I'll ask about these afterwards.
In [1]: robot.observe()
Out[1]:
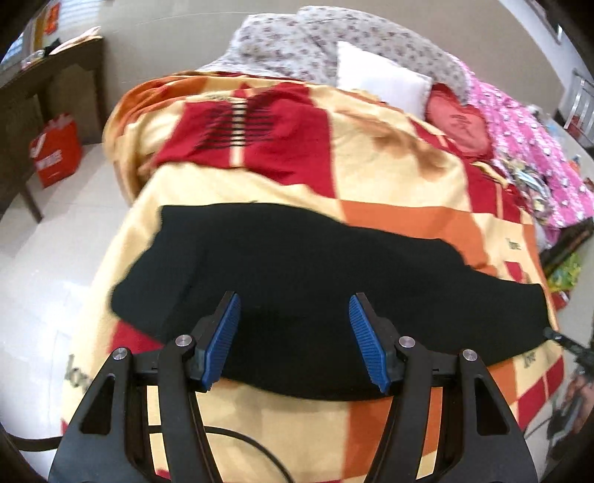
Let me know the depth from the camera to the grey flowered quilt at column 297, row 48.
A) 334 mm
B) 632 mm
B
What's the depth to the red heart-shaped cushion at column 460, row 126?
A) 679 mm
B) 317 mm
A
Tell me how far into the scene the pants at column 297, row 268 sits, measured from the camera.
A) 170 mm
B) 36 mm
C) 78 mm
A
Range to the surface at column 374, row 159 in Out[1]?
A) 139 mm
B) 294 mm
B
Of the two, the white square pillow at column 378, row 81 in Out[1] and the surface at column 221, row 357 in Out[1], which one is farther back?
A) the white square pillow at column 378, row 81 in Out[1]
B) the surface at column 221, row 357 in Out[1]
A
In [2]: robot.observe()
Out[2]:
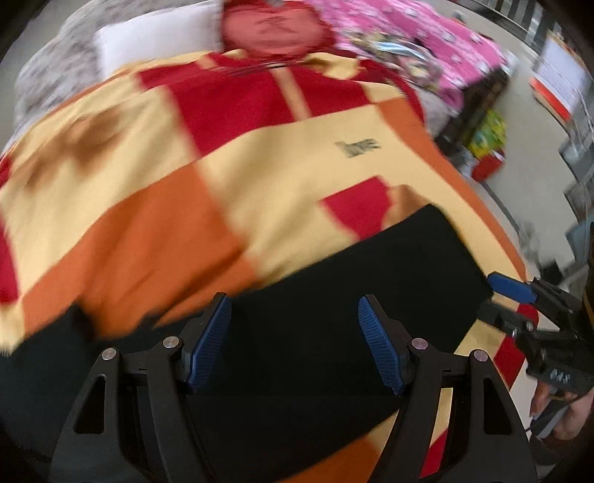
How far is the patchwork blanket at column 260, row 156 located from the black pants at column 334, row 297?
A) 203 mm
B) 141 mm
B
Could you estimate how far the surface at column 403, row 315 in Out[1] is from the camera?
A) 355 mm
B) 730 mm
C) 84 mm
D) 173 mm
D
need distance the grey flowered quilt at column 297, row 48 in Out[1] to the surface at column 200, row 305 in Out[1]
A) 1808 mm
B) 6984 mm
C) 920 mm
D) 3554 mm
C
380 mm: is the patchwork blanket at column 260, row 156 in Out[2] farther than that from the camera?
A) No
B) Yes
A
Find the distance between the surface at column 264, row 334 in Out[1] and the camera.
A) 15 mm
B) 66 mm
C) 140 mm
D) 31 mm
C
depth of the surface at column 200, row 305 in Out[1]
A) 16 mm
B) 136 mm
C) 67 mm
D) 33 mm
B
